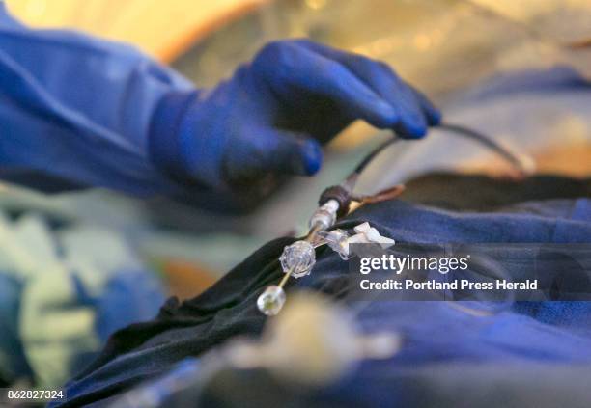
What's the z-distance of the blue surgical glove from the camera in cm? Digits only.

60.2

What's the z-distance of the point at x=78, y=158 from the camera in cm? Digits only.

66.8

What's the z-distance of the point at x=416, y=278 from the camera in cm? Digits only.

50.9

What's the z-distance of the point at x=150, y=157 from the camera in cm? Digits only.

65.8

